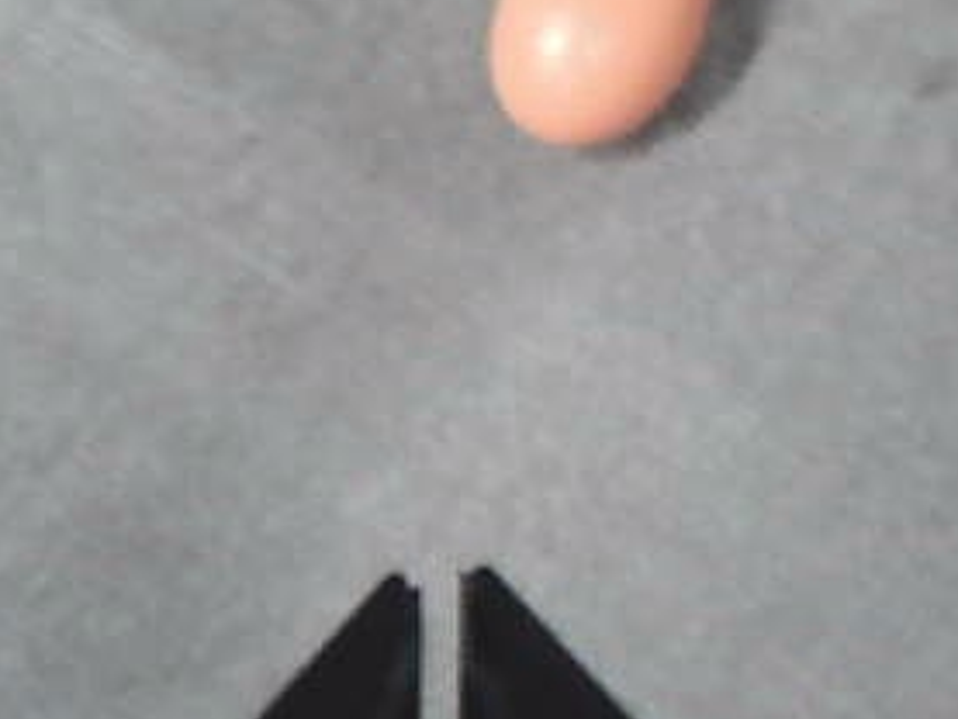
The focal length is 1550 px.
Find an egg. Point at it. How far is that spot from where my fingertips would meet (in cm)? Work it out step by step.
Where the fingertips would meet: at (444, 618), depth ≈ 12.3 cm
Egg: at (603, 19), depth ≈ 32.2 cm
Forward = object depth - fingertip depth = 32.2 - 12.3 = 19.9 cm
Right of the fingertips ≈ 3.4 cm
Down from the fingertips ≈ -7.6 cm
Straight-line distance = √(forward² + right² + down²) = √(19.9² + 3.4² + (-7.6)²) = 21.6 cm
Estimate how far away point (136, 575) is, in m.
0.339
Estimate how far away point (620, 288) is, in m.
0.336
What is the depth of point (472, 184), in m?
0.356
